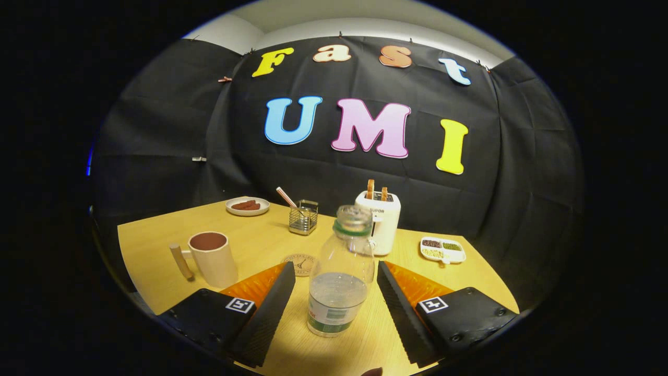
<question>what depth is the spot at pixel (218, 234) at
a: 25.8 centimetres
b: 38.7 centimetres
c: 58.1 centimetres
d: 17.1 centimetres</question>
<answer>a</answer>
<question>For the spot at pixel (408, 214) and the spot at pixel (239, 167), which is farther from the camera?
a: the spot at pixel (239, 167)
b: the spot at pixel (408, 214)</question>
<answer>a</answer>
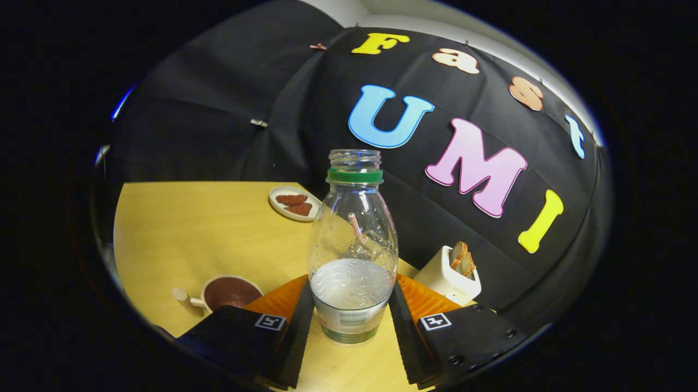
<question>what depth is the spot at pixel (491, 176) at
a: 49.0 centimetres
b: 236.2 centimetres
c: 107.6 centimetres
d: 22.3 centimetres</question>
<answer>a</answer>
<question>For the spot at pixel (401, 240) and the spot at pixel (327, 313), which is farther from the camera?
a: the spot at pixel (401, 240)
b: the spot at pixel (327, 313)</question>
<answer>a</answer>
